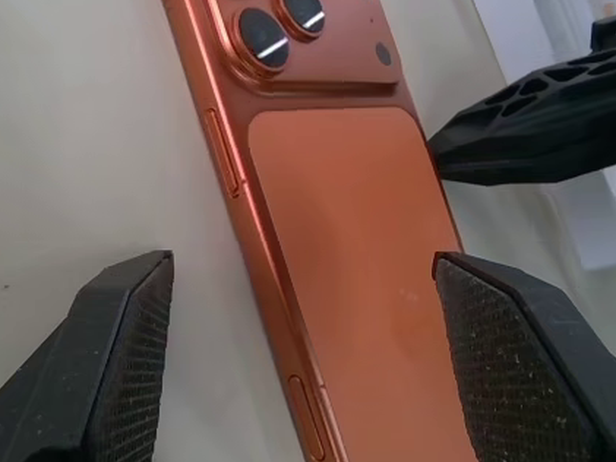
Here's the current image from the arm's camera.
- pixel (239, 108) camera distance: 12.1 centimetres
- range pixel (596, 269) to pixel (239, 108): 21.5 centimetres
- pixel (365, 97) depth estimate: 16.0 centimetres
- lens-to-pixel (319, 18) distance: 14.4 centimetres
